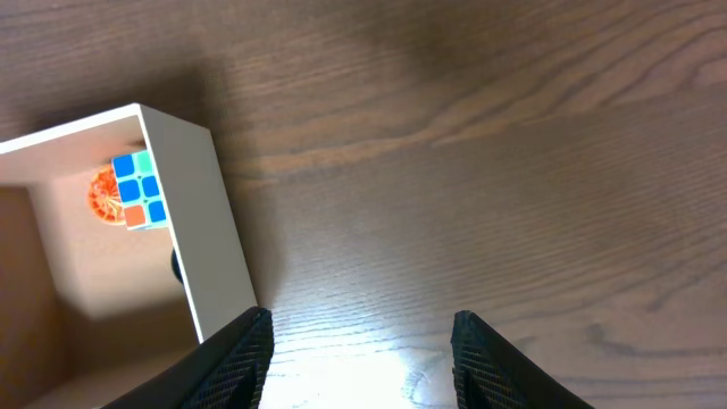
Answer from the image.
Estimate depth: the surface at x=542, y=358. 31.7cm.
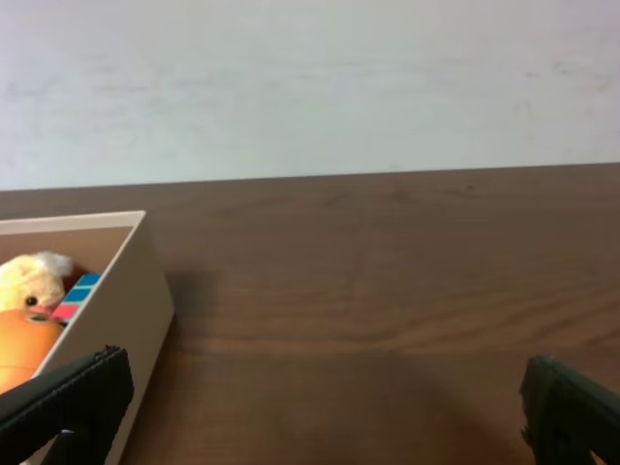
Estimate depth: the surface at x=612, y=132. 56.9cm.
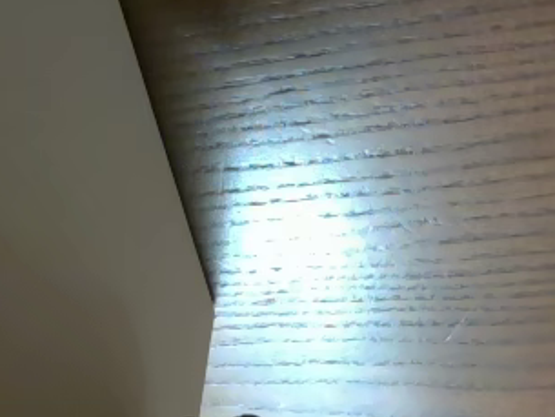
Estimate depth: the surface at x=364, y=392. 18.2cm.
